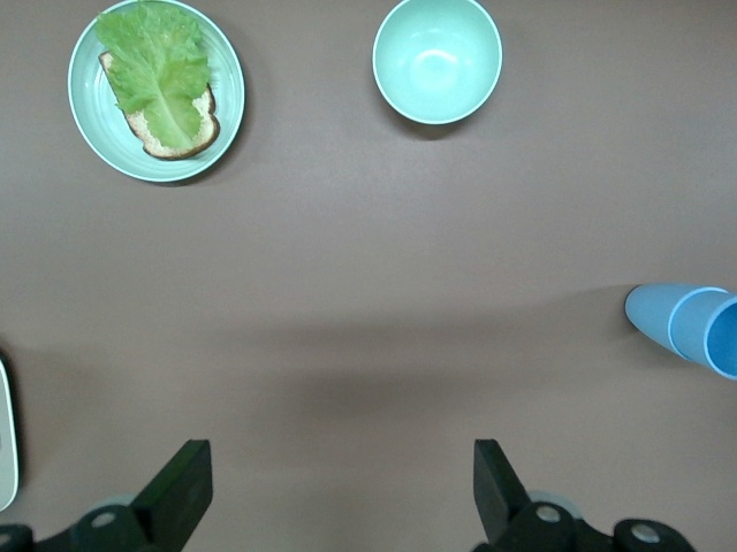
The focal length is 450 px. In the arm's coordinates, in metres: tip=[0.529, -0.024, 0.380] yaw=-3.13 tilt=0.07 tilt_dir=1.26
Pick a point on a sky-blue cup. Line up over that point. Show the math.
Sky-blue cup: at (689, 319)
Going straight down, the gripper lands at: (370, 282)
Offset right in the picture: about 0.311 m
Offset up in the picture: about -0.024 m
Picture right, in the arm's axes = (cos(yaw), sin(yaw)) = (cos(-3.13), sin(-3.13)) = (-1.000, -0.012)
Picture up, in the arm's axes = (-sin(yaw), cos(yaw)) = (0.012, -1.000)
Move = offset right * picture right + offset up * picture up = 0.311 * (-1.000, -0.012) + (-0.024) * (0.012, -1.000) = (-0.311, 0.020) m
Goal = tip + move = (0.529, -0.024) + (-0.311, 0.020) = (0.218, -0.004) m
Length of the move = sqrt((-0.311)^2 + 0.020^2) = 0.312 m
Lined up before moving (within 0.02 m)? 0.312 >= 0.02, so no
